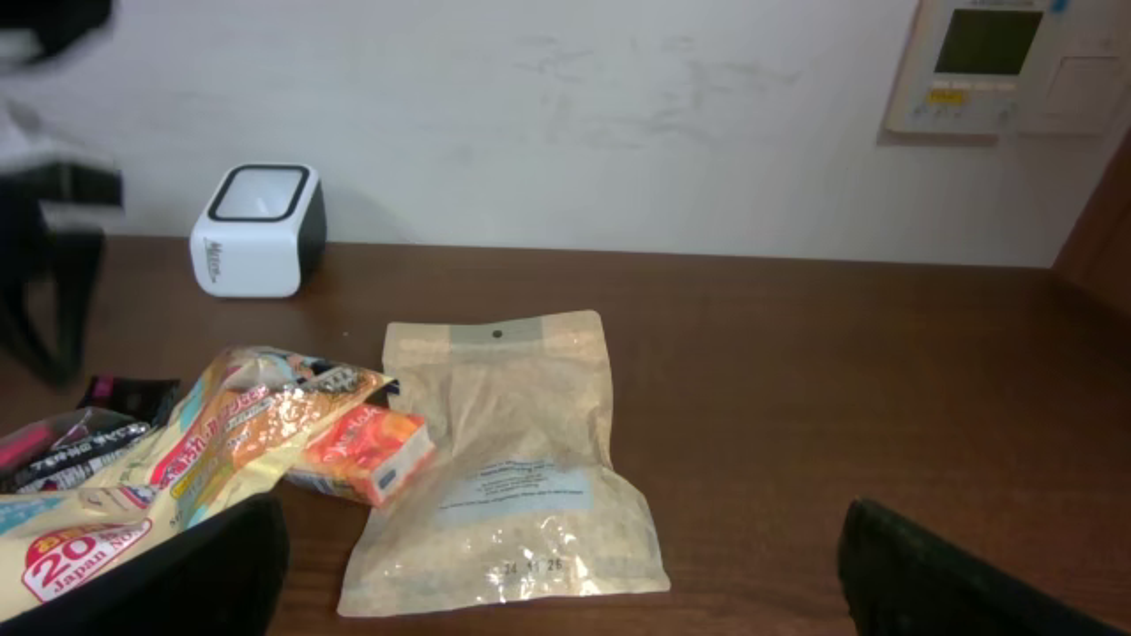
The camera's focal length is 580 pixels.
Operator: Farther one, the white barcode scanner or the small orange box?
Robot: The white barcode scanner.
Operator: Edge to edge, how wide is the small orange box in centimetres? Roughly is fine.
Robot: 6 cm.
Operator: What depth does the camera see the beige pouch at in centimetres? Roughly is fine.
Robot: 29 cm.
